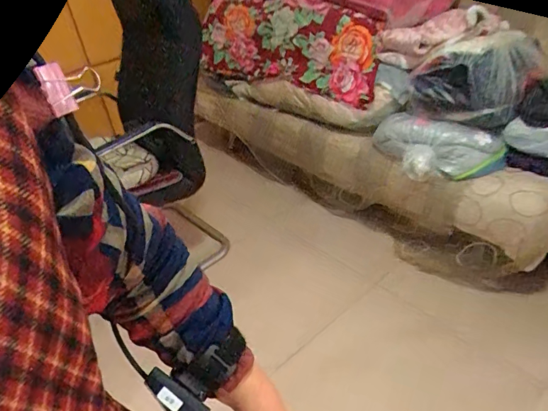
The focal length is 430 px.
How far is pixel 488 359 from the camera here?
1428mm

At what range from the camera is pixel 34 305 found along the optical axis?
0.16 meters

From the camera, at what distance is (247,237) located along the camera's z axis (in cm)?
200.4

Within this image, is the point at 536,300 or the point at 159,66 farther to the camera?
the point at 536,300

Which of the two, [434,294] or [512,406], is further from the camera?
[434,294]

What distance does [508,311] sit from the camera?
4.939 ft

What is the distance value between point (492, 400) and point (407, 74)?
1095mm

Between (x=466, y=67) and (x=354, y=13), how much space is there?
0.39m

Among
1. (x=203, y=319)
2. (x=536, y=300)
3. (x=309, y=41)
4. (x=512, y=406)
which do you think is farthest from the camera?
(x=309, y=41)

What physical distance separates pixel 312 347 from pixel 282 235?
1.599ft

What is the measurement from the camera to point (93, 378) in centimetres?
19.9

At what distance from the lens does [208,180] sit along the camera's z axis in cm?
207.7

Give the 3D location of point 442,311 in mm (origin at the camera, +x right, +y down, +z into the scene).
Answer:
(600, 377, 1544)

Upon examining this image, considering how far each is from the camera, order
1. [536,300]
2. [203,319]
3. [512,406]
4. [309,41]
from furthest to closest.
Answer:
[309,41] > [536,300] > [512,406] > [203,319]

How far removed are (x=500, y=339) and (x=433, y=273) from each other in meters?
0.30

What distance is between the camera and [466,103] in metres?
1.45

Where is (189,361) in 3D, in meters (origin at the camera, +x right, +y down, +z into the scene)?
(-0.081, 0.150, 0.416)

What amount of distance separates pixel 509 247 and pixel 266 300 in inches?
38.89

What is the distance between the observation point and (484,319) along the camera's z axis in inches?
59.27

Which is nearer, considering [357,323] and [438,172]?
[438,172]

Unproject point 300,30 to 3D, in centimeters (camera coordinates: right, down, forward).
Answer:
(10.3, -68.6, 170.3)

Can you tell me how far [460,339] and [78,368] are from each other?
1.54 meters

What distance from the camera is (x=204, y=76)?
213.5 cm
